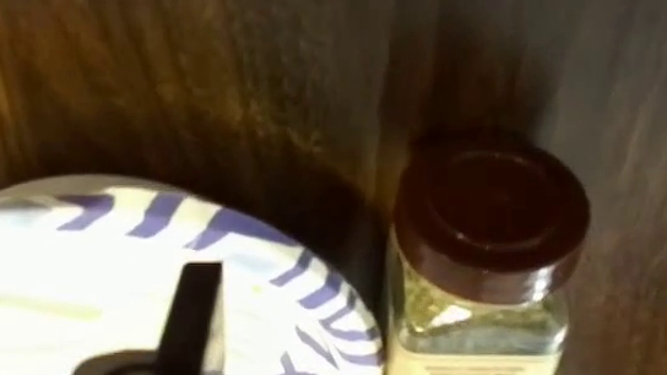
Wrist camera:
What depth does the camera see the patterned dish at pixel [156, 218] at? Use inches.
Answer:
roughly 7.5 inches
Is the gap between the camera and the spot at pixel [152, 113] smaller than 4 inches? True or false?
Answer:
false
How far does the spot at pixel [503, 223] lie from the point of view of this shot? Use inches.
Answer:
roughly 8.0 inches
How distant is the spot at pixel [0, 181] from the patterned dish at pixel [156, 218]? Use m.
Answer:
roughly 0.068 meters
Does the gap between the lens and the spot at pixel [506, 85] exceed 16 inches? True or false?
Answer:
false
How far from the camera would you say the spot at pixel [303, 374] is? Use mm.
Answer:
roughly 260 millimeters
